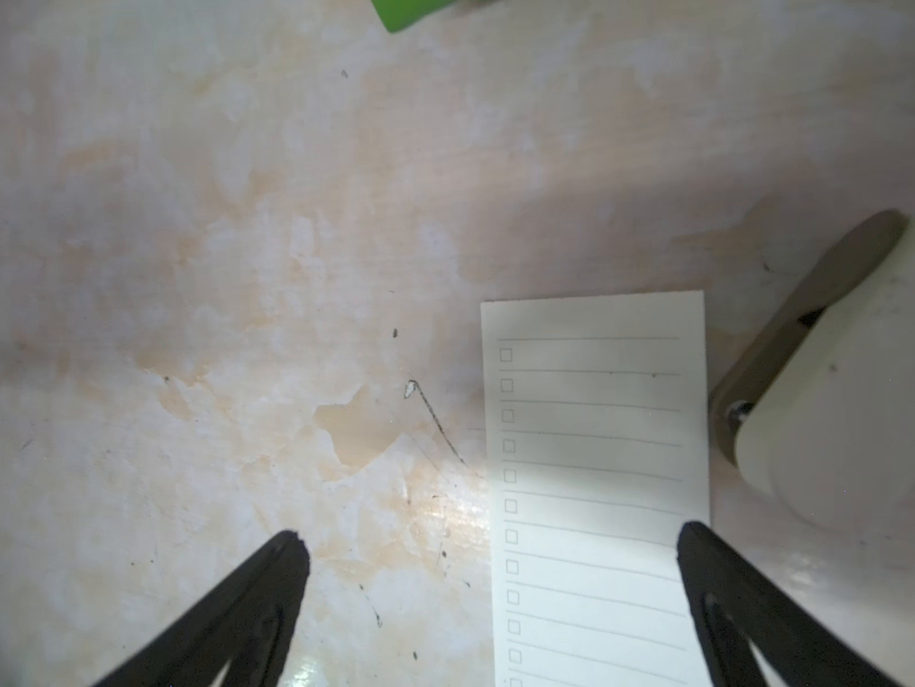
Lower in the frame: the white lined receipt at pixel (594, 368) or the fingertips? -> The fingertips are lower in the frame.
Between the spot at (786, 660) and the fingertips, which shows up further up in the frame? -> The fingertips are further up in the frame.
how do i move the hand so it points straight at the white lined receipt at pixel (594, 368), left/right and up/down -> 3.3cm right and 2.0cm up, then it's aligned.
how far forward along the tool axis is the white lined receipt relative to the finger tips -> 4.8cm ahead.
